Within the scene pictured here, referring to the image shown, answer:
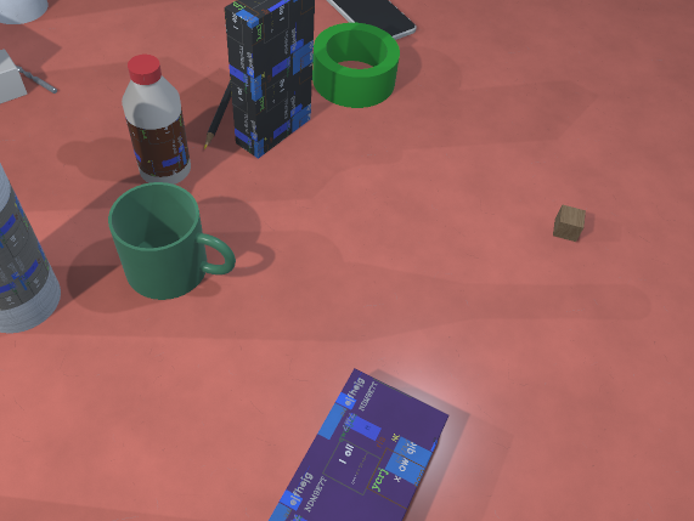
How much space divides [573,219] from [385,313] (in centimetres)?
23.3

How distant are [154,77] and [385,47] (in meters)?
0.318

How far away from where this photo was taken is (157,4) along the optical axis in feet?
3.091

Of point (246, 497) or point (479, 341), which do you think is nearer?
point (246, 497)

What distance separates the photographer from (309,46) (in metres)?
0.737

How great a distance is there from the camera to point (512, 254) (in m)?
0.732

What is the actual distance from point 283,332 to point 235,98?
26.4 cm

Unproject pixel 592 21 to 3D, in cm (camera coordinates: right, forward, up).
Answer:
(35.7, 99.1, 34.9)

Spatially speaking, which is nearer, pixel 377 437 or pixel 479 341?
pixel 377 437

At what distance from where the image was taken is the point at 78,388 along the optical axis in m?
0.610

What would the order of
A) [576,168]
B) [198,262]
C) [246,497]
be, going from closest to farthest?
[246,497], [198,262], [576,168]

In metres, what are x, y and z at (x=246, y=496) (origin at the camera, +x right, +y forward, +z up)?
(-0.083, 0.566, -0.194)

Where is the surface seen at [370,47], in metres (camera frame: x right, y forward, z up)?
(0.030, 0.878, 0.274)

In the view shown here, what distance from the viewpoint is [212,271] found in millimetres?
665

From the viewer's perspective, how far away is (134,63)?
2.138 feet

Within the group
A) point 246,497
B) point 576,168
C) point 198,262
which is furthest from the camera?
point 576,168

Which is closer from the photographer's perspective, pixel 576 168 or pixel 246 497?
pixel 246 497

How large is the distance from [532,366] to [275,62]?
399mm

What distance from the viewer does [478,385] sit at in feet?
2.097

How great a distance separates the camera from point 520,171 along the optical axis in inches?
31.65

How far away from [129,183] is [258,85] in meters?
0.183

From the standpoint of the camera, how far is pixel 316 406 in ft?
2.021

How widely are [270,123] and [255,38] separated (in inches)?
4.85
